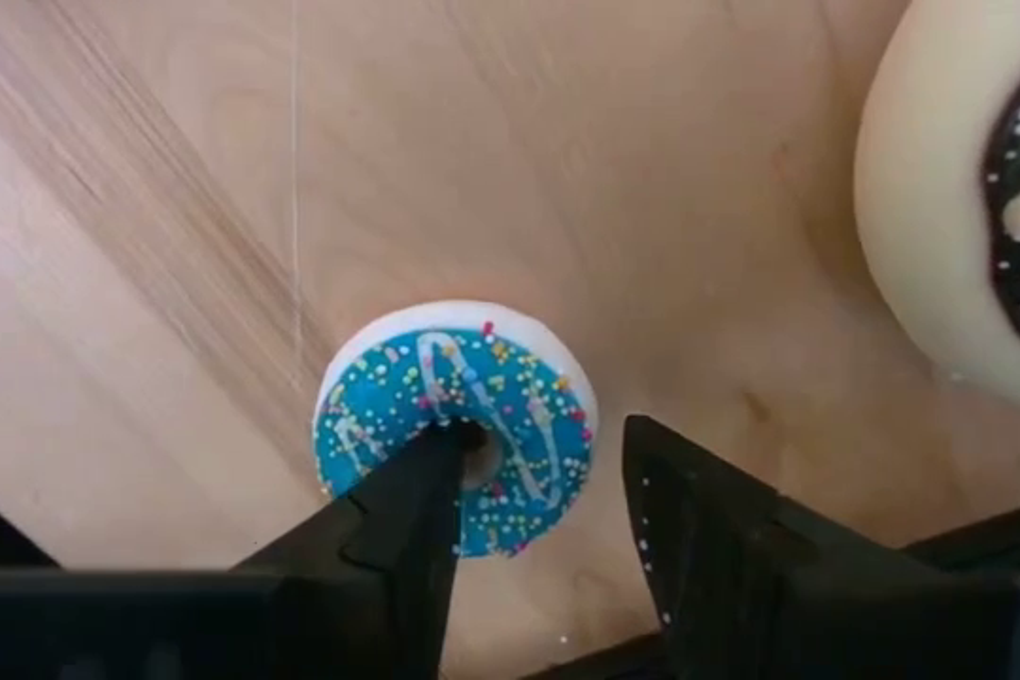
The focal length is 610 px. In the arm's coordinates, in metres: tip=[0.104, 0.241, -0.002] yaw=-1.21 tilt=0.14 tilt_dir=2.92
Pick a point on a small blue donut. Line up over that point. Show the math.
Small blue donut: pixel (529, 412)
Spot straight below the gripper: (554, 443)
Gap right in the image ≈ -0.004 m
Gap up in the image ≈ 0.013 m
Image right, in the arm's axes = (cos(yaw), sin(yaw)) = (cos(-1.21), sin(-1.21)) = (0.353, -0.936)
Image up, in the arm's axes = (-sin(yaw), cos(yaw)) = (0.936, 0.353)
Move = gap right · image right + gap up · image up = -0.004 · (0.353, -0.936) + 0.013 · (0.936, 0.353) = (0.011, 0.008) m
New position = tip + move = (0.104, 0.241) + (0.011, 0.008) = (0.115, 0.249) m
Length of the move = √(0.011² + 0.008²) = 0.014 m
Lined up to begin with (within 0.02 m)? 0.014 < 0.02, so yes
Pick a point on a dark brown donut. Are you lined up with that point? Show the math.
Dark brown donut: pixel (1000, 197)
Spot straight below the gripper: (554, 443)
Gap right in the image ≈ 0.048 m
Gap up in the image ≈ 0.049 m
Image right, in the arm's axes = (cos(yaw), sin(yaw)) = (cos(-1.21), sin(-1.21)) = (0.353, -0.936)
Image up, in the arm's axes = (-sin(yaw), cos(yaw)) = (0.936, 0.353)
Move = gap right · image right + gap up · image up = 0.048 · (0.353, -0.936) + 0.049 · (0.936, 0.353) = (0.063, -0.028) m
New position = tip + move = (0.104, 0.241) + (0.063, -0.028) = (0.167, 0.213) m
Length of the move = √(0.063² + (-0.028)²) = 0.069 m
Lined up (within 0.02 m)? 0.069 ≥ 0.02, so no
